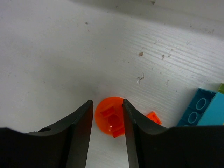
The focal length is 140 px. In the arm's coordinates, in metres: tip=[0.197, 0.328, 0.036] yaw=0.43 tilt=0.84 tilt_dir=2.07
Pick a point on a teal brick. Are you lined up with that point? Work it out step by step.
Teal brick: at (201, 110)
Going straight down, the gripper lands at: (108, 102)
Error right in the image ≈ 0.093 m
Error up in the image ≈ -0.006 m
Image right, in the arm's axes = (cos(yaw), sin(yaw)) = (cos(0.43), sin(0.43)) = (0.909, 0.417)
Image up, in the arm's axes = (-sin(yaw), cos(yaw)) = (-0.417, 0.909)
Move = error right × image right + error up × image up = 0.093 × (0.909, 0.417) + (-0.006) × (-0.417, 0.909) = (0.087, 0.033) m
New position = tip + move = (0.197, 0.328) + (0.087, 0.033) = (0.284, 0.361) m
Distance to move = √(0.087² + 0.033²) = 0.093 m
Lined up (within 0.02 m)? 0.093 ≥ 0.02, so no
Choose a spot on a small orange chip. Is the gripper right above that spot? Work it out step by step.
Small orange chip: at (154, 117)
Going straight down, the gripper lands at: (108, 102)
Error right in the image ≈ 0.052 m
Error up in the image ≈ -0.018 m
Image right, in the arm's axes = (cos(yaw), sin(yaw)) = (cos(0.43), sin(0.43)) = (0.909, 0.417)
Image up, in the arm's axes = (-sin(yaw), cos(yaw)) = (-0.417, 0.909)
Move = error right × image right + error up × image up = 0.052 × (0.909, 0.417) + (-0.018) × (-0.417, 0.909) = (0.055, 0.005) m
New position = tip + move = (0.197, 0.328) + (0.055, 0.005) = (0.252, 0.333) m
Distance to move = √(0.055² + 0.005²) = 0.055 m
Lined up (within 0.02 m)? 0.055 ≥ 0.02, so no
